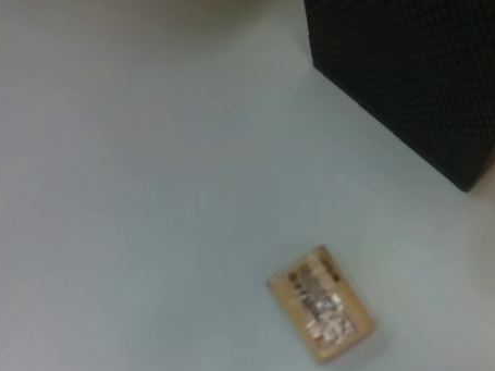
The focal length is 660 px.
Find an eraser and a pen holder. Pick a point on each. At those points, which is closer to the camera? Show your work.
Eraser: pixel (321, 304), depth: about 20.5 cm
Pen holder: pixel (455, 75), depth: about 16.2 cm
Comparison: 16.2 < 20.5
Closer: pen holder
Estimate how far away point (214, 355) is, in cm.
21.6
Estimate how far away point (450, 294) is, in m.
0.217
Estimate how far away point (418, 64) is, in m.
0.171
